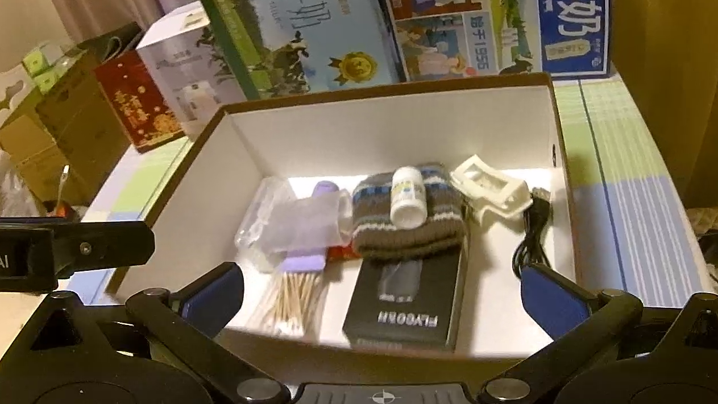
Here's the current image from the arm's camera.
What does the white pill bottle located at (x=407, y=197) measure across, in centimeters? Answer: Looks like 2.7 cm.
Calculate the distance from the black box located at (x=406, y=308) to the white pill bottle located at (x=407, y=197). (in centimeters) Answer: The distance is about 8.3 cm.
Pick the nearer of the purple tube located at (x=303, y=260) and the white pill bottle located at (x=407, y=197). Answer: Should be the white pill bottle.
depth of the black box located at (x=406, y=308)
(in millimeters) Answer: 301 mm from the camera.
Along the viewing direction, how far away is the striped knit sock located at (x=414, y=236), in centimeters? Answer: Estimated at 32.0 cm.
